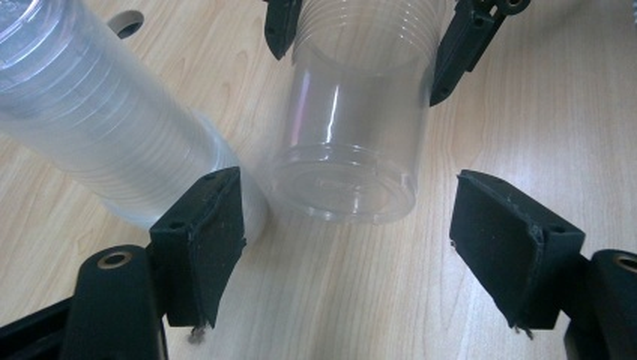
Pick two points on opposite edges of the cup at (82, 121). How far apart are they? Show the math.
Real span ~ 5.0 cm
Edge pixels: (48, 158), (139, 62)
Apparent span = sqrt((139 - 48)**2 + (158 - 62)**2) = 132 px
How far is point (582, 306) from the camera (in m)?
0.07
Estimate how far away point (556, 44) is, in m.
0.28
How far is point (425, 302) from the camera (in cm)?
21.0
